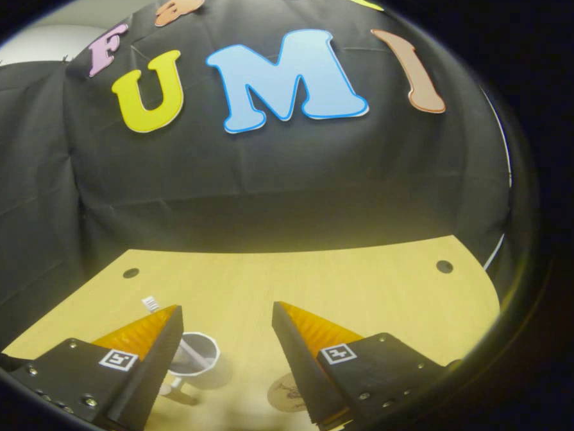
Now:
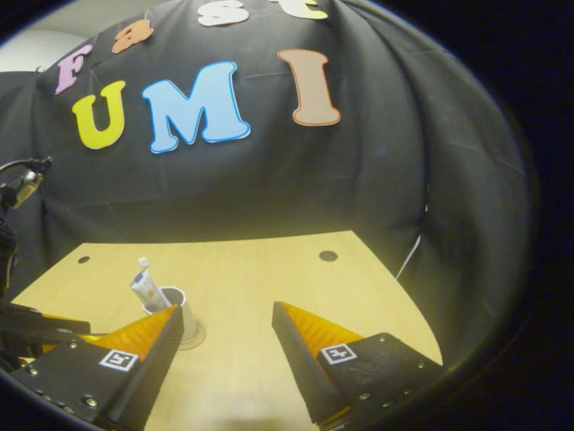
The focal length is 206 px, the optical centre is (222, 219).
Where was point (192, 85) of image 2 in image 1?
[278, 50]
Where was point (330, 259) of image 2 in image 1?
[446, 271]
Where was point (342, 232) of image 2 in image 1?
[445, 237]
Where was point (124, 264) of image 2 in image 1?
[188, 280]
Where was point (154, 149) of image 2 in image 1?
[230, 128]
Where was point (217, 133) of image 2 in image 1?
[324, 108]
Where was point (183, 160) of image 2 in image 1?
[274, 142]
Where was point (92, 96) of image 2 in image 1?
[136, 71]
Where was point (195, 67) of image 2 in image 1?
[275, 33]
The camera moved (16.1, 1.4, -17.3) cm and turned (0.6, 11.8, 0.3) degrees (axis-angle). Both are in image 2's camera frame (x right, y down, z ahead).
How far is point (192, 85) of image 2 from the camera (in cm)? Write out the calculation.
In image 1: (278, 50)
Lens distortion: too large to triangulate
Depth by eye ~ 53.1 cm
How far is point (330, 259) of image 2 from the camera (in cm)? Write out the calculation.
In image 1: (446, 271)
Lens distortion: too large to triangulate
Depth by eye ~ 48.6 cm
